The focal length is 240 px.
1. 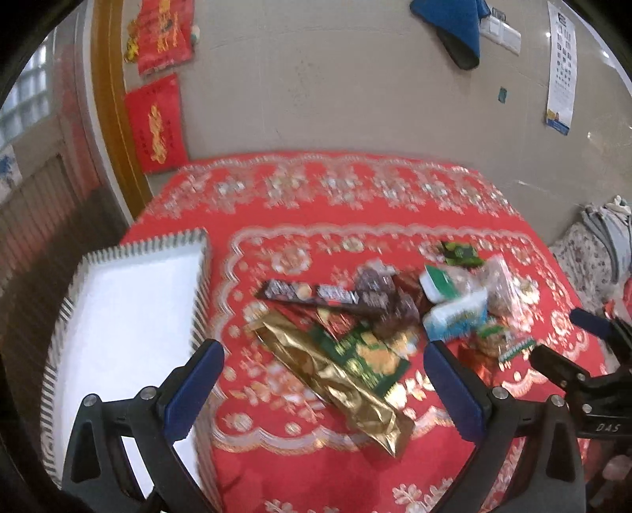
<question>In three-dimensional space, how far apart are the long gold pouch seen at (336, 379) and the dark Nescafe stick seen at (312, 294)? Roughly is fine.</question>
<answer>9 centimetres</answer>
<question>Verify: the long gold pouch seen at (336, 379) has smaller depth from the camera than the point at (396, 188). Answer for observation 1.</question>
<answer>yes</answer>
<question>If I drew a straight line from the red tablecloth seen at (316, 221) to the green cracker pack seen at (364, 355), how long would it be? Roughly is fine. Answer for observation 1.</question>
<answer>21 centimetres</answer>
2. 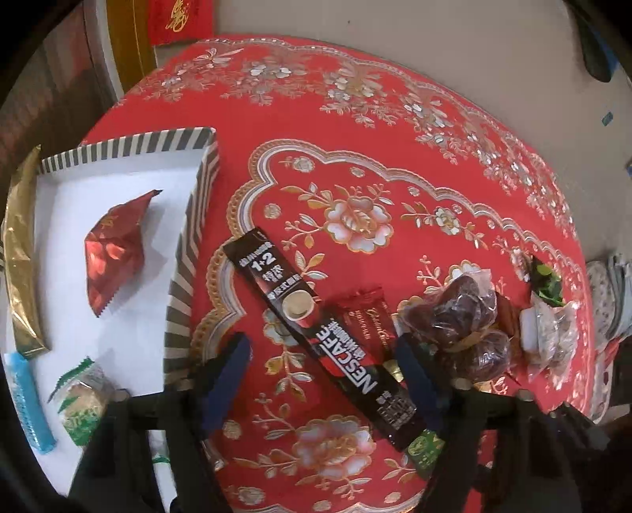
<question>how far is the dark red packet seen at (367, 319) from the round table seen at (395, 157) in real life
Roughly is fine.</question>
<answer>15 centimetres</answer>
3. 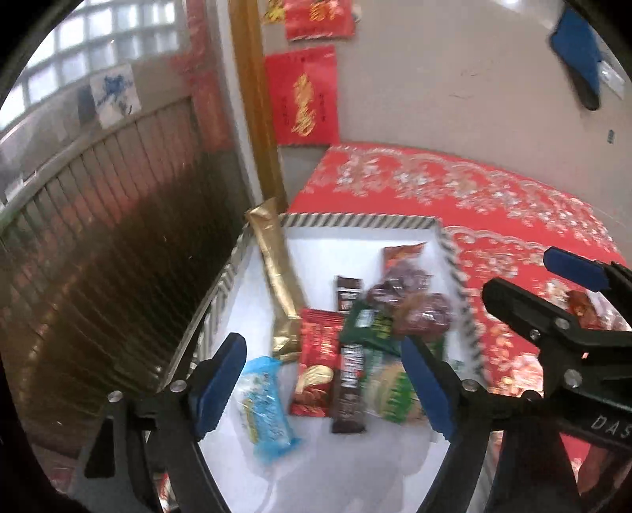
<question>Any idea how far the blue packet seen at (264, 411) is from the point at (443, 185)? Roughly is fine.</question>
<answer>44 centimetres</answer>
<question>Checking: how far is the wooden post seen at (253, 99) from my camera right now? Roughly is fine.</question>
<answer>44 centimetres</answer>
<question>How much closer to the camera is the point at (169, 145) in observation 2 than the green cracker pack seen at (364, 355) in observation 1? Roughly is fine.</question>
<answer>9 centimetres</answer>
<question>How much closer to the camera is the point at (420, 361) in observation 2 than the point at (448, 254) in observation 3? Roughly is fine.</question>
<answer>14 centimetres</answer>
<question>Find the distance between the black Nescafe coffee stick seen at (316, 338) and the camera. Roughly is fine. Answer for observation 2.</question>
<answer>12 centimetres</answer>
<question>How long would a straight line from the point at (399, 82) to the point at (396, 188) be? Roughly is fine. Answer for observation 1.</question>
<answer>29 centimetres</answer>
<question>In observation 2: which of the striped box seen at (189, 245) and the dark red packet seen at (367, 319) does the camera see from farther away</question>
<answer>the dark red packet</answer>
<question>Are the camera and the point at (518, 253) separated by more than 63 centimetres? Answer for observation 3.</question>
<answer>no</answer>
